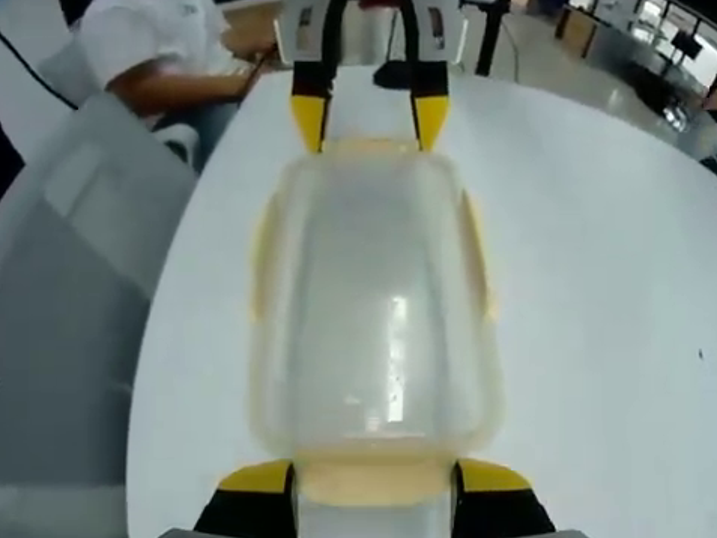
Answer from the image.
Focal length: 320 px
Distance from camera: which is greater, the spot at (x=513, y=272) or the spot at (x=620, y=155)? Ranking the spot at (x=513, y=272) and the spot at (x=620, y=155) by depth, the farther comes out as the spot at (x=620, y=155).
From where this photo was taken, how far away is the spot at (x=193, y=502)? Along the camera's viewing axis, the spot at (x=193, y=502) is 16.3 cm out.
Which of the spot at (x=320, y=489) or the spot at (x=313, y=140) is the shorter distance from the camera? In the depth comparison of the spot at (x=320, y=489) and the spot at (x=313, y=140), the closer one is the spot at (x=320, y=489).
